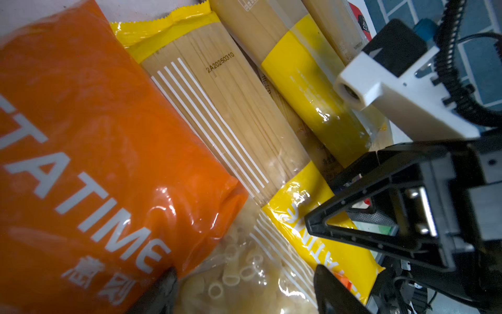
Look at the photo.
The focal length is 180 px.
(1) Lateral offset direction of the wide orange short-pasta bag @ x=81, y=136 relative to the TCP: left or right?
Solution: Left
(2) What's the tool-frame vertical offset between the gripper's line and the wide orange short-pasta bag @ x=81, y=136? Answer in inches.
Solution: Up by 2.6 inches
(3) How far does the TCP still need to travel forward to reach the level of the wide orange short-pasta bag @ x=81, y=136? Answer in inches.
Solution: 0.6 inches
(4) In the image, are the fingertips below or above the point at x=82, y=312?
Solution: Above
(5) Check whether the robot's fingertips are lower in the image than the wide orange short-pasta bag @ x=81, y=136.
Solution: Yes
